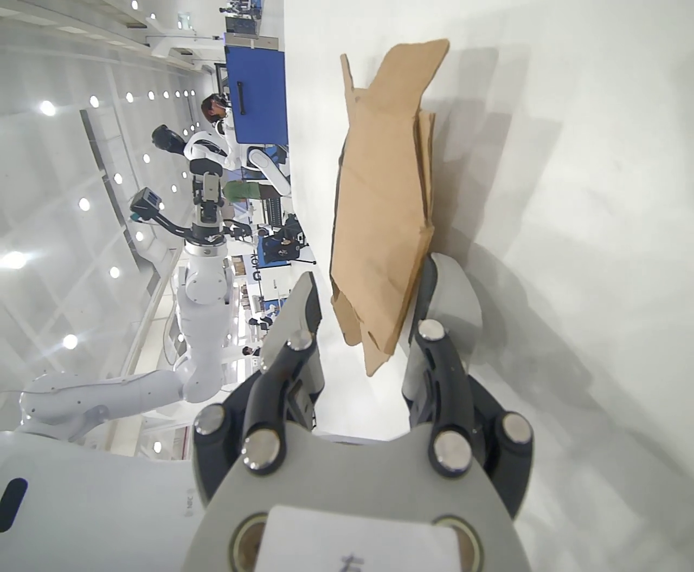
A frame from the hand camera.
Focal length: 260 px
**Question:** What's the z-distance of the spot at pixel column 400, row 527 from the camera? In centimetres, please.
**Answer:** approximately 4.5 centimetres

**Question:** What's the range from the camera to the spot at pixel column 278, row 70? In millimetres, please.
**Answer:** approximately 1180 millimetres

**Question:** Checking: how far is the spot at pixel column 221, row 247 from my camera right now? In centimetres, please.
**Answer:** approximately 54.0 centimetres

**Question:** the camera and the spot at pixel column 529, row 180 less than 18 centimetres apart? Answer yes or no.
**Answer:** yes

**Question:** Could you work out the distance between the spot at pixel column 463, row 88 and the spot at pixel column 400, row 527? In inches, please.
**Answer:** approximately 5.7 inches

